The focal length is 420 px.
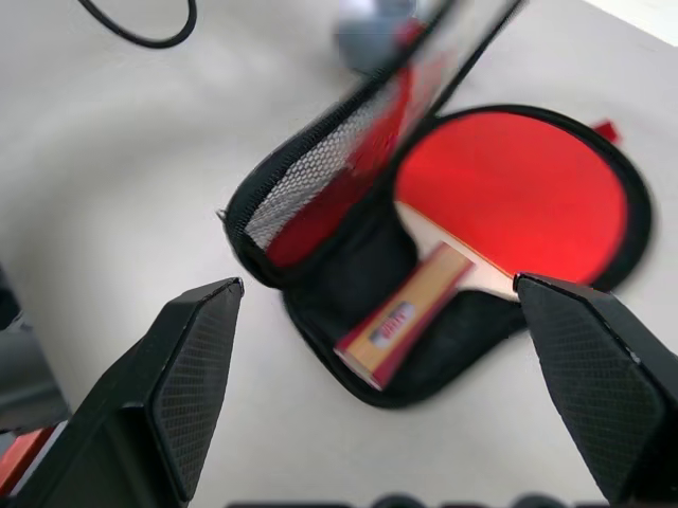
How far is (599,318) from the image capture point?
0.074 m

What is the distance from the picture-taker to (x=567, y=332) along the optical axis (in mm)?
83

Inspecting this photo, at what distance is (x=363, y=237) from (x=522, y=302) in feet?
0.621

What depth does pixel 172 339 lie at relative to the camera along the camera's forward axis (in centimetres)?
7.1

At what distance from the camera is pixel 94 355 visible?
0.263 m

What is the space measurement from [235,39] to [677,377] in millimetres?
433

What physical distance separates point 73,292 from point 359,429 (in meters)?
0.208

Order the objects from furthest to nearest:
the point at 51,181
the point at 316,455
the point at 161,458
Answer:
the point at 51,181 → the point at 316,455 → the point at 161,458

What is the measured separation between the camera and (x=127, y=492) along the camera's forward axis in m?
0.060

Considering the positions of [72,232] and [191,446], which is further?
[72,232]

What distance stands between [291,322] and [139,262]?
117 millimetres

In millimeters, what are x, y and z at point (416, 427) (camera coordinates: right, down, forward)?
(48, 100, 241)

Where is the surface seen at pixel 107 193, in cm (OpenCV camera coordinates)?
(-17.1, -4.6, 31.4)

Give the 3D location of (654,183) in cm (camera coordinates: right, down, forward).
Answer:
(26.7, -5.8, 34.4)

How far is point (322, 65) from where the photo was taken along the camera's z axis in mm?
389

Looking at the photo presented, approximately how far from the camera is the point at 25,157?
32.7cm

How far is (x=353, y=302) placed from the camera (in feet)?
0.884

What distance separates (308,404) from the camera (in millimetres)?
244

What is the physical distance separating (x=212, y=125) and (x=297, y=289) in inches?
6.78

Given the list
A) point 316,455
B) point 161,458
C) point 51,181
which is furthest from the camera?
point 51,181

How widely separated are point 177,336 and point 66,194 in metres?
0.304

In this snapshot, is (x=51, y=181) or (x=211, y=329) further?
(x=51, y=181)

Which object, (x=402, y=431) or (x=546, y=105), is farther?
(x=546, y=105)
